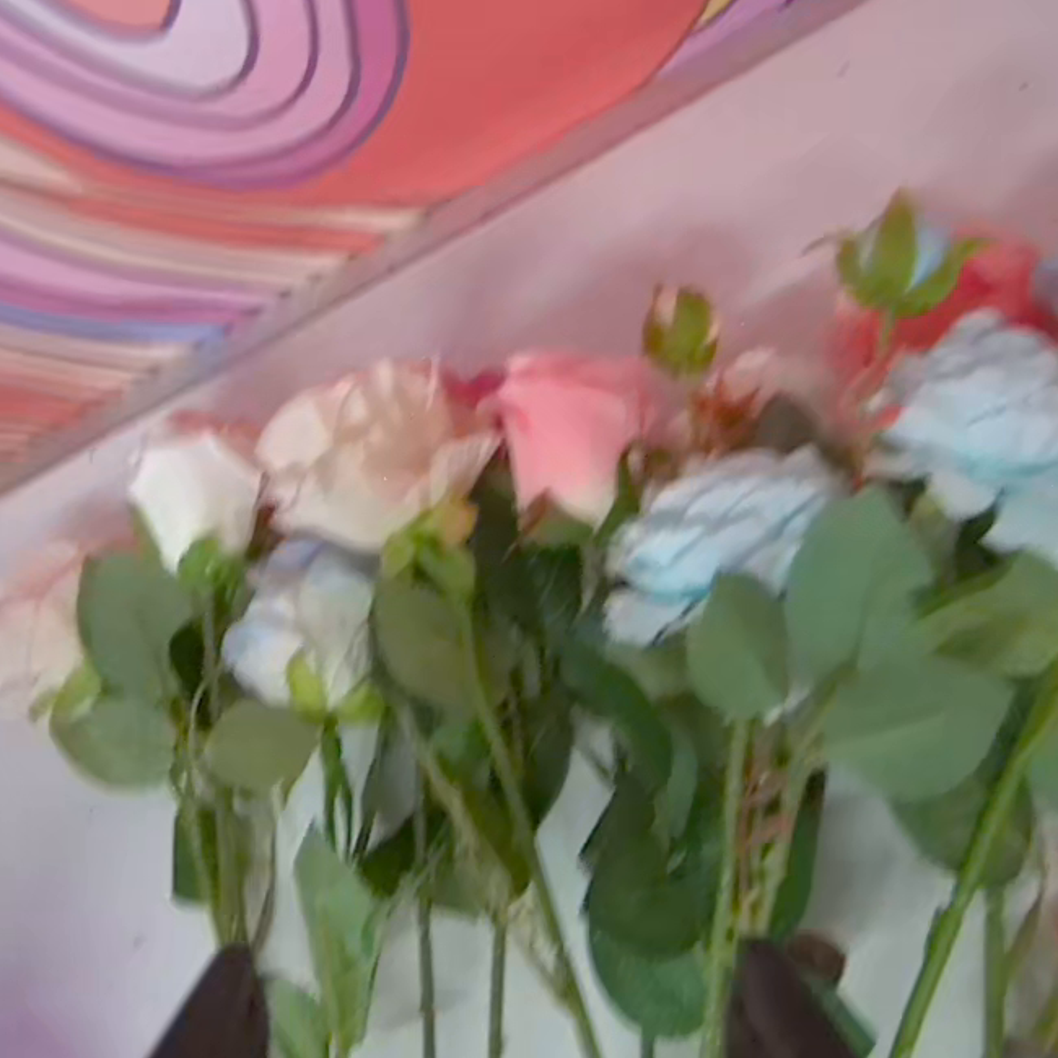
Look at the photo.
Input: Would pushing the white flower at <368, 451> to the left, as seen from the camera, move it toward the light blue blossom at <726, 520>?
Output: no
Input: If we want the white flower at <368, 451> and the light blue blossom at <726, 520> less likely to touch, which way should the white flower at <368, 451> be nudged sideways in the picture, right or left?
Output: left
